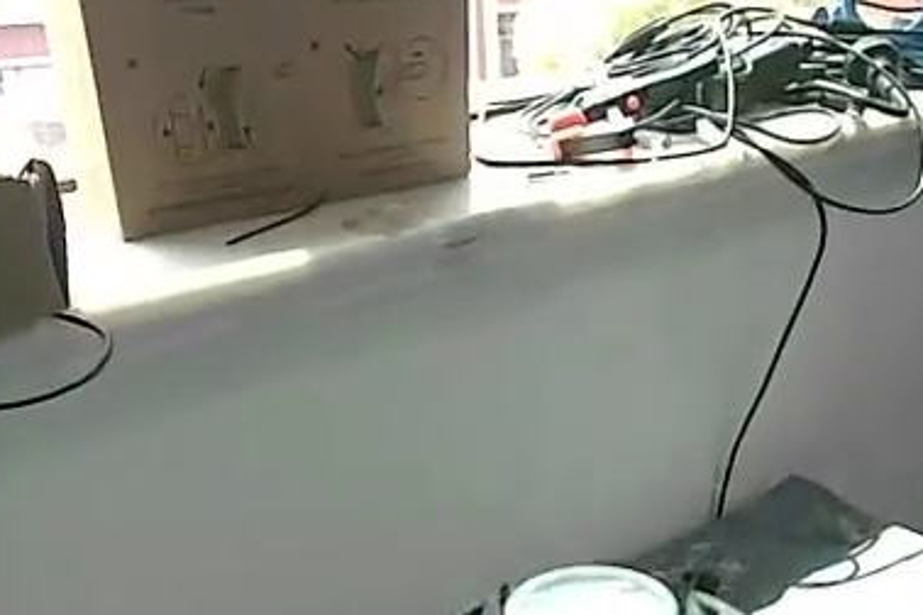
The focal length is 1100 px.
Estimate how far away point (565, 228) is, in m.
0.549
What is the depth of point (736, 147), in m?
0.618
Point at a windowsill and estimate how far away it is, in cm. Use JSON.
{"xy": [345, 247], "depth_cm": 47.1}
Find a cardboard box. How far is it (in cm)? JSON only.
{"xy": [257, 35], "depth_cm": 47.5}
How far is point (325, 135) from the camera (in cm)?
51.2
